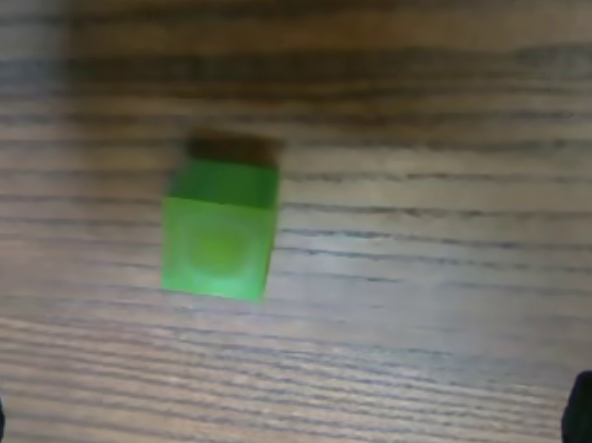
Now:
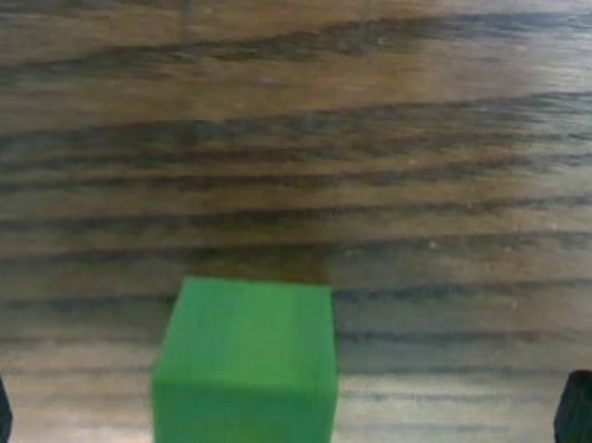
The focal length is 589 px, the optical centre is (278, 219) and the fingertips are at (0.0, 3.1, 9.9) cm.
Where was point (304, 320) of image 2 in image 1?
[260, 182]
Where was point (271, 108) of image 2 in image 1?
[247, 50]
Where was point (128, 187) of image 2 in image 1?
[154, 96]
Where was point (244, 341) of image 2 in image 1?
[222, 189]
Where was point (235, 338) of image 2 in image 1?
[216, 187]
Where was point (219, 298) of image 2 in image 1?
[209, 172]
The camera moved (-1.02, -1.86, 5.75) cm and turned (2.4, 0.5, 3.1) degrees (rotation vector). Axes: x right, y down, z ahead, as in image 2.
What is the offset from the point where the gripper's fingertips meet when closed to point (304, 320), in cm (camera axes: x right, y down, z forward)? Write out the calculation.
Match in image 1: (260, 182)
Lens distortion: small
Without the rotation = (260, 182) rotated by (-2.4, -0.5, -3.1) degrees = (254, 208)
Parallax in y = 208 - 320 = -112 px
Pixels from centre = 208 - 219 = -11 px
Depth = (focal length · move down - pixels from centre · move ahead) / parallax = (589 · (-1.86) - (-11) · 5.75) / (-112) = (-1095.54 - (-63.25)) / (-112) = -1032.29 / (-112) = 9.2 cm
Right of the camera = (x - centre x) · depth / focal length = (304 - 278) · 9.2 / 589 = 0.4 cm
Down from the camera = (y - centre y) · depth / focal length = (320 - 219) · 9.2 / 589 = 1.6 cm
Offset = (right, down, depth) - fingertips = (0.4, 1.6, 9.2) - (0.0, 3.1, 9.9) = (0.4, -1.5, -0.7) cm
Is that point where the fingertips would close? maybe
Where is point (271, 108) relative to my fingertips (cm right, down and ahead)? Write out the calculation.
Match in image 1: (247, 50)
Lens distortion: small
Without the rotation = (247, 50) rotated by (-2.4, -0.5, -3.1) degrees = (234, 78)
Parallax in x = 234 - 271 = -37 px
Pixels from centre = 234 - 278 = -44 px
Depth = (focal length · move right - pixels from centre · move ahead) / parallax = (589 · (-1.02) - (-44) · 5.75) / (-37) = (-600.78 - (-253)) / (-37) = -347.78 / (-37) = 9.4 cm
Right of the camera = (x - centre x) · depth / focal length = (271 - 278) · 9.4 / 589 = -0.1 cm
Down from the camera = (y - centre y) · depth / focal length = (108 - 219) · 9.4 / 589 = -1.8 cm
Offset = (right, down, depth) - fingertips = (-0.1, -1.8, 9.4) - (0.0, 3.1, 9.9) = (-0.1, -4.9, -0.5) cm
Is that point where the fingertips would close? no
